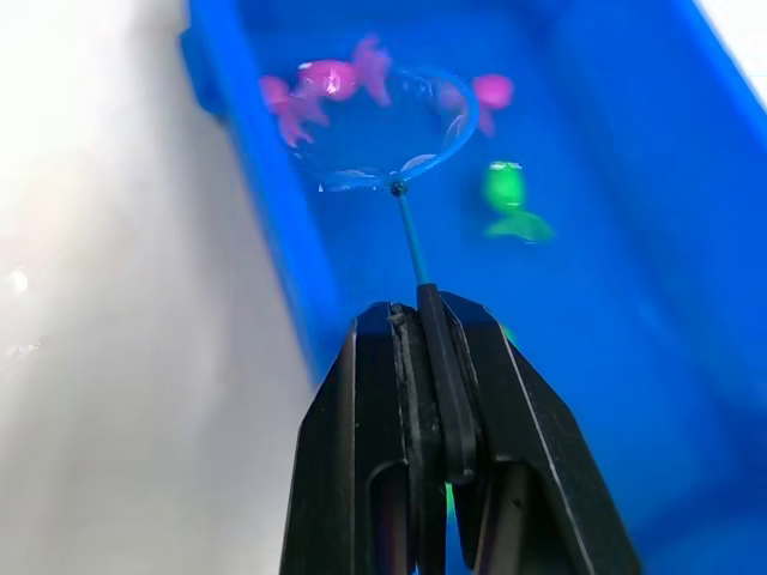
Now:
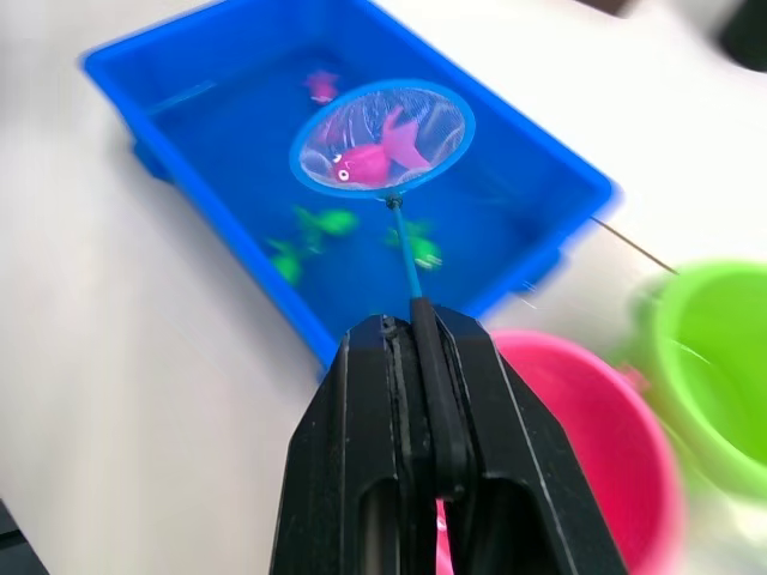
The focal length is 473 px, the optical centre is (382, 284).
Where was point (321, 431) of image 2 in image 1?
on the gripper
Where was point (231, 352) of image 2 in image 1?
[162, 482]
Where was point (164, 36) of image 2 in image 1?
out of view
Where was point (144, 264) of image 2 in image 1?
[70, 250]
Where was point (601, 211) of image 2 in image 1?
out of view
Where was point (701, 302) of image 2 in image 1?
out of view
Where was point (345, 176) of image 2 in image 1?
moved
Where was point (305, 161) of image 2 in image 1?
moved
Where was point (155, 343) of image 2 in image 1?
[32, 413]
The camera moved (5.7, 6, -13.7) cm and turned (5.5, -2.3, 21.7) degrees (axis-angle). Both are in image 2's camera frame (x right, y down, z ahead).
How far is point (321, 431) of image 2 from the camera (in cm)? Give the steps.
In image 1: it moves with the camera, so can't triangulate
Depth by eye: about 6.2 cm
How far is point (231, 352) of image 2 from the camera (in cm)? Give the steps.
In image 1: (162, 482)
Lens distortion: small
Corrected for the turn = (162, 482) rotated by (-5.5, 2.3, -21.7) degrees = (273, 601)
Parallax in y = 601 - 352 = 249 px
Pixels from centre = 601 - 284 = 317 px
Depth = (focal length * move down - pixels from centre * move ahead) / parallax = (473 * 6 - 317 * (-13.7)) / 249 = (2838 - (-4342.9)) / 249 = 7180.9 / 249 = 28.8 cm
